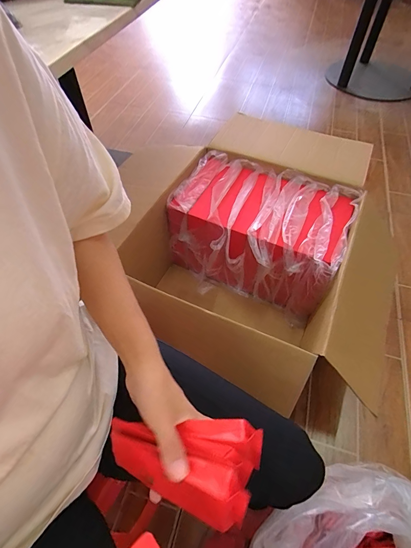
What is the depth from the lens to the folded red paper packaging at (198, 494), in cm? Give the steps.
Opposite edges: (111, 446), (262, 446)
Real span across the line of sight ≈ 15.1 cm
Span in pixels = 262 − 111 = 151 px
Focal length ≈ 310 px
Distance from the camera = focal length × real span / span in pixels = 310 × 15.1 / 151 = 31.0 cm
